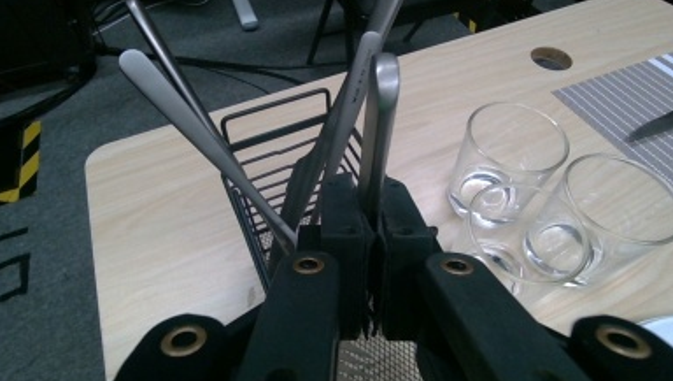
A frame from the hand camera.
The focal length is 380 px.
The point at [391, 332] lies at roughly 3.4 inches from the camera.
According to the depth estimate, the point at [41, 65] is 51.8 inches from the camera.
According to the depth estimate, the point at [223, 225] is 13.2 inches from the camera.
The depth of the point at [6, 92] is 52.0 inches.
